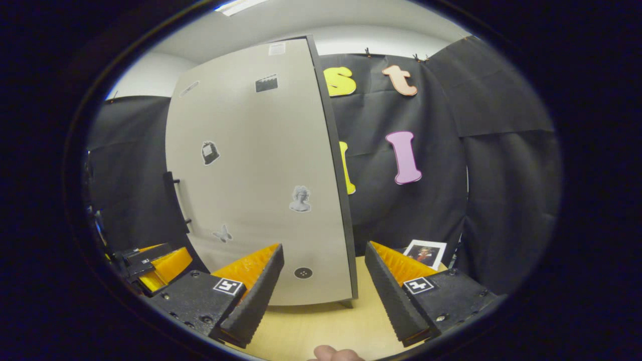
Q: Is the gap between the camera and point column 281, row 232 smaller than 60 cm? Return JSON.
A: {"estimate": true}
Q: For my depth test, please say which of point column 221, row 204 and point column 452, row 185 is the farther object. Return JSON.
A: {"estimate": "point column 452, row 185"}
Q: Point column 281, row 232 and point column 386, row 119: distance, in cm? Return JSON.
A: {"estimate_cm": 72.2}
